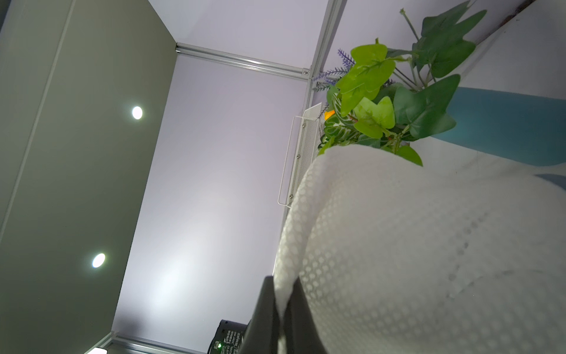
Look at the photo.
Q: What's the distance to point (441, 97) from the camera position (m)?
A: 0.197 m
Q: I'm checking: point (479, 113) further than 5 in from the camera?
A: yes
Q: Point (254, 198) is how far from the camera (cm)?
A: 74.8 cm
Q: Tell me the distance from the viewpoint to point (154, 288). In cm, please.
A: 71.4 cm
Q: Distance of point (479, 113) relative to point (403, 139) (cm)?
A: 14.7 cm
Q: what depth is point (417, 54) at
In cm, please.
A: 26.1 cm
